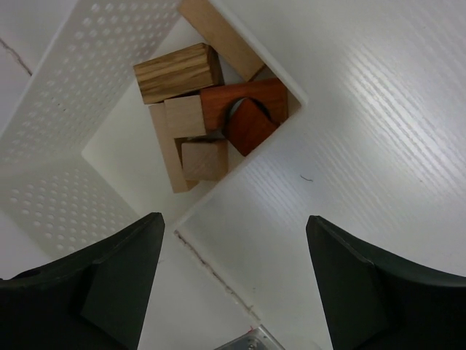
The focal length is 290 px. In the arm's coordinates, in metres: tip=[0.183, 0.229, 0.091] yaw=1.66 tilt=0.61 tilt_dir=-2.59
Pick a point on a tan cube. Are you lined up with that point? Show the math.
Tan cube: pixel (204, 157)
Going straight down, the gripper lands at: (271, 166)
Gap right in the image ≈ -0.045 m
Gap up in the image ≈ 0.013 m
Image right, in the arm's axes = (cos(yaw), sin(yaw)) = (cos(1.66), sin(1.66)) = (-0.089, 0.996)
Image up, in the arm's axes = (-sin(yaw), cos(yaw)) = (-0.996, -0.089)
Move = gap right × image right + gap up × image up = -0.045 × (-0.089, 0.996) + 0.013 × (-0.996, -0.089) = (-0.009, -0.046) m
Goal = tip + move = (0.183, 0.229) + (-0.009, -0.046) = (0.174, 0.183) m
Length of the move = √((-0.009)² + (-0.046)²) = 0.047 m
Lined up (within 0.02 m)? 0.047 ≥ 0.02, so no
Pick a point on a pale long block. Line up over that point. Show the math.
Pale long block: pixel (202, 16)
Going straight down, the gripper lands at: (271, 166)
Gap right in the image ≈ -0.050 m
Gap up in the image ≈ 0.114 m
Image right, in the arm's axes = (cos(yaw), sin(yaw)) = (cos(1.66), sin(1.66)) = (-0.089, 0.996)
Image up, in the arm's axes = (-sin(yaw), cos(yaw)) = (-0.996, -0.089)
Move = gap right × image right + gap up × image up = -0.050 × (-0.089, 0.996) + 0.114 × (-0.996, -0.089) = (-0.109, -0.060) m
Goal = tip + move = (0.183, 0.229) + (-0.109, -0.060) = (0.074, 0.169) m
Length of the move = √((-0.109)² + (-0.060)²) = 0.124 m
Lined up already (within 0.02 m)? 0.124 ≥ 0.02, so no
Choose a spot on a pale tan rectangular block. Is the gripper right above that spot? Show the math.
Pale tan rectangular block: pixel (170, 146)
Going straight down, the gripper lands at: (271, 166)
Gap right in the image ≈ -0.077 m
Gap up in the image ≈ 0.020 m
Image right, in the arm's axes = (cos(yaw), sin(yaw)) = (cos(1.66), sin(1.66)) = (-0.089, 0.996)
Image up, in the arm's axes = (-sin(yaw), cos(yaw)) = (-0.996, -0.089)
Move = gap right × image right + gap up × image up = -0.077 × (-0.089, 0.996) + 0.020 × (-0.996, -0.089) = (-0.013, -0.078) m
Goal = tip + move = (0.183, 0.229) + (-0.013, -0.078) = (0.170, 0.151) m
Length of the move = √((-0.013)² + (-0.078)²) = 0.079 m
Lined up (within 0.02 m)? 0.079 ≥ 0.02, so no
